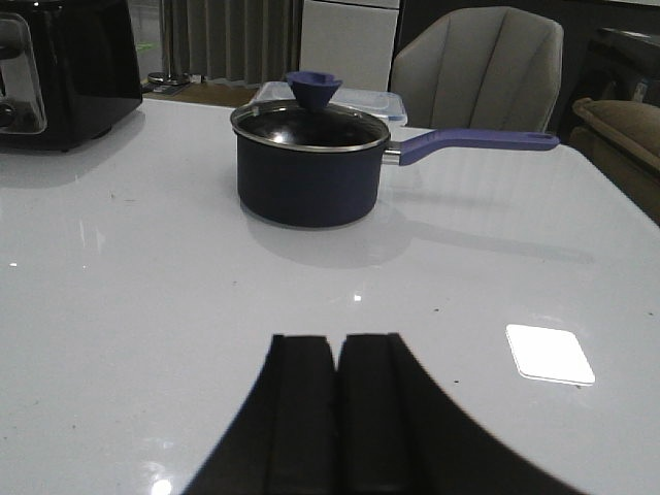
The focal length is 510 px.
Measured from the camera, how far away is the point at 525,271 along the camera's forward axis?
49.2 cm

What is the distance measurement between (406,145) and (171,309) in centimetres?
30.5

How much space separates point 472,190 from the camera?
0.660 m

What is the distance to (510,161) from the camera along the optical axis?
770 millimetres

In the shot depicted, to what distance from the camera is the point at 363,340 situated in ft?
0.368

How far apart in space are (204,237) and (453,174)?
369mm

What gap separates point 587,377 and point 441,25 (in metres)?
1.344

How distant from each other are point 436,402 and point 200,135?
71.1cm

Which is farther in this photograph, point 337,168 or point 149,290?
point 337,168

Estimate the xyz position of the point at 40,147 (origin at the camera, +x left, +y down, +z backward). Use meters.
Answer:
(0.349, -0.107, -0.626)

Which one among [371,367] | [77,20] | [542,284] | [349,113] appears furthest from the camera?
[77,20]

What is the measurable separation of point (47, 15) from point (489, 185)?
0.564 metres

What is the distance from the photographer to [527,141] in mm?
529

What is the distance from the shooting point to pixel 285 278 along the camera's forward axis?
1.462 feet

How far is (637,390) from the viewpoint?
362mm

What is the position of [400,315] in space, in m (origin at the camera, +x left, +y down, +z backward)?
(-0.060, 0.065, -0.414)

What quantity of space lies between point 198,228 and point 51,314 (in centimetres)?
16.5

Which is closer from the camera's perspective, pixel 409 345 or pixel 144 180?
pixel 409 345

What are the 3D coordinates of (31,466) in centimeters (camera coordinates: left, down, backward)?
(15.8, 12.3, -27.3)

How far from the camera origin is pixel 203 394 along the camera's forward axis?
32.5cm

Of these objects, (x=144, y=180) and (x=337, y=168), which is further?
(x=144, y=180)

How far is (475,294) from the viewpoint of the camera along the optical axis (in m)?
0.451

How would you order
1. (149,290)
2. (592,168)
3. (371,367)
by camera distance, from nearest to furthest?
(371,367) → (149,290) → (592,168)
